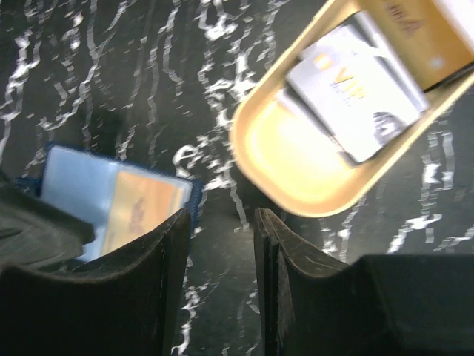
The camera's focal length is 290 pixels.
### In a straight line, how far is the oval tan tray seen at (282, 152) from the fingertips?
Approx. 105 millimetres

